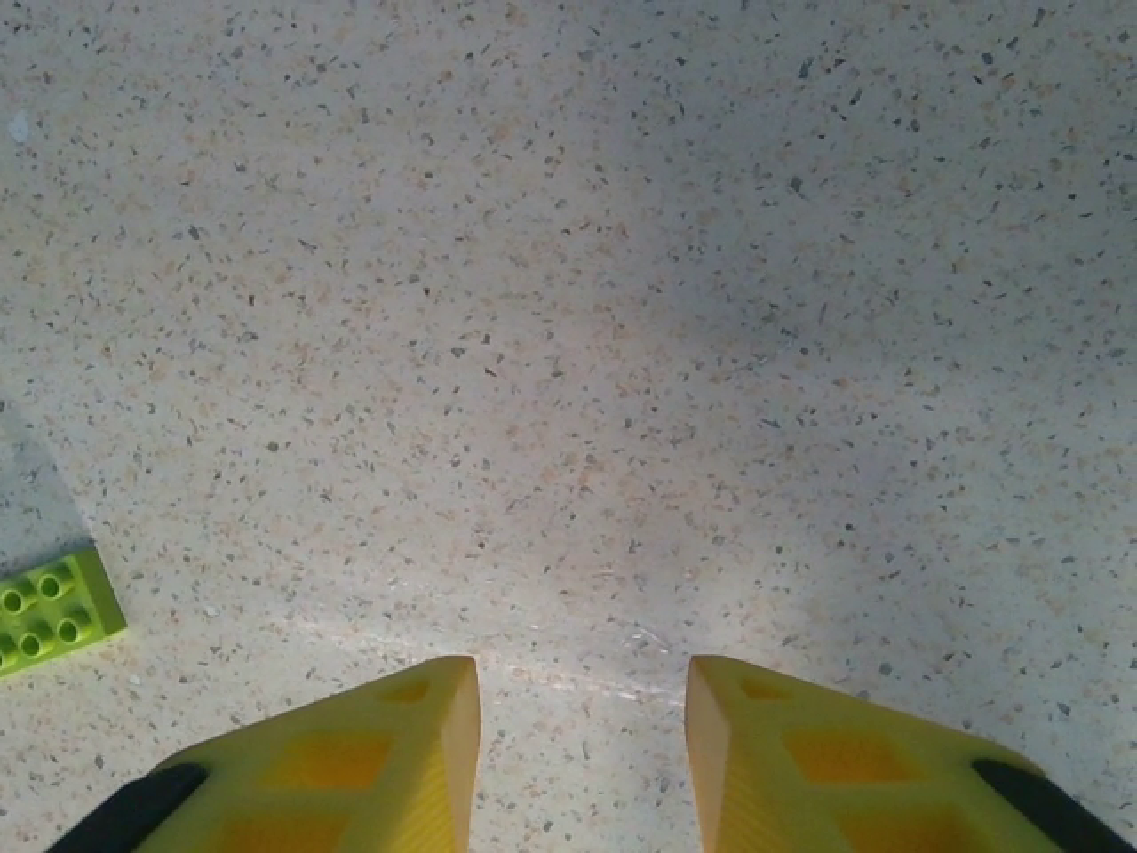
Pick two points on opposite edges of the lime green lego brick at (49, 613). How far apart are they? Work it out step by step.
Physical size ~ 3.0 cm
Opposite edges: (34, 569), (64, 653)
Size in the image = sqrt((64 - 34)**2 + (653 - 569)**2) = 89 px
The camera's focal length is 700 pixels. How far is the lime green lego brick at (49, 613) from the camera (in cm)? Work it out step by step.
Distance from the camera = focal length * physical size / size in the image = 700 * 3.0 / 89 = 23.6 cm
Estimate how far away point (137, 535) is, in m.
0.24
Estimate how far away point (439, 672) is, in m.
0.08
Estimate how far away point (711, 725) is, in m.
0.08
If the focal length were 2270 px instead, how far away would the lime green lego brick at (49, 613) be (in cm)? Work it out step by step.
Distance from the camera = focal length * physical size / size in the image = 2270 * 3.0 / 89 = 76.5 cm
